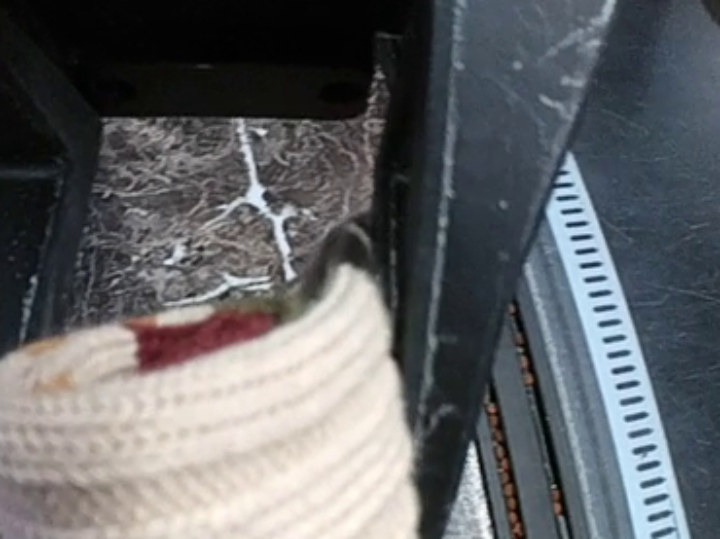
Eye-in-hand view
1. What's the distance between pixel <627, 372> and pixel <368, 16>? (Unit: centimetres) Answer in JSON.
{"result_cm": 37.7}
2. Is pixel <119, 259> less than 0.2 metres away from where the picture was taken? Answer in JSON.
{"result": false}
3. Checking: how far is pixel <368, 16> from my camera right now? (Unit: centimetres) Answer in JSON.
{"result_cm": 9.8}
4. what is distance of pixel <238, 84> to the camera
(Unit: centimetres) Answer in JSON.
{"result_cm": 11.1}
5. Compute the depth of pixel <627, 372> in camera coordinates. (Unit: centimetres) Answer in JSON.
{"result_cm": 41.5}
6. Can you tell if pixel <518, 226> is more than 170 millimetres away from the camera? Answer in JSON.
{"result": false}
